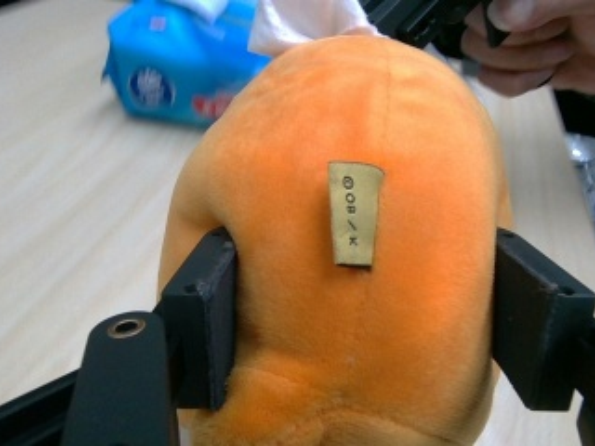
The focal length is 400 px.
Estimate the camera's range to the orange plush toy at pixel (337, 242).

7.4 cm

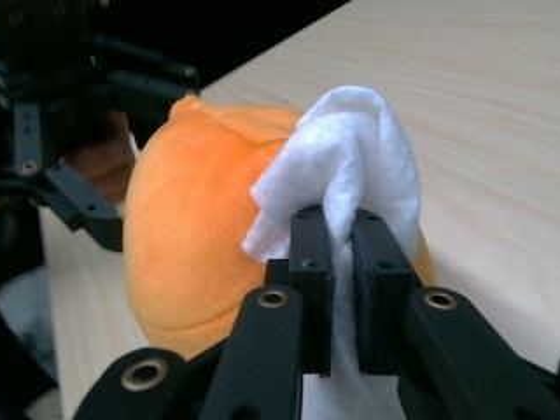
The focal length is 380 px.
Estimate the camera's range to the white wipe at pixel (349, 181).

10.0 cm

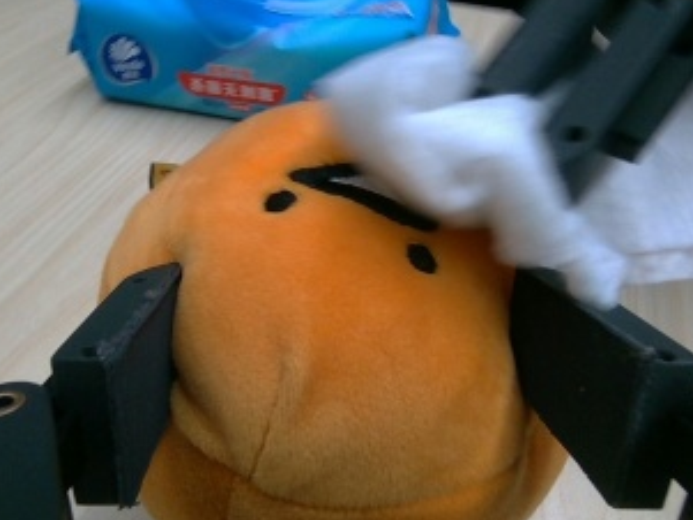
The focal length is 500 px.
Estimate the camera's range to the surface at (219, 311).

7.7 cm

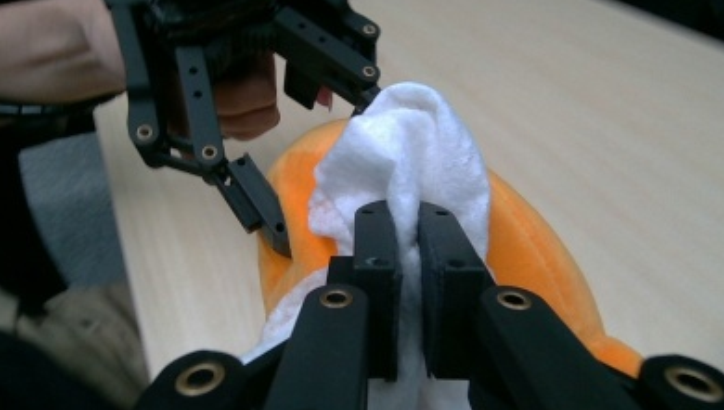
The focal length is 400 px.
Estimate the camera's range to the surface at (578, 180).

30.8 cm

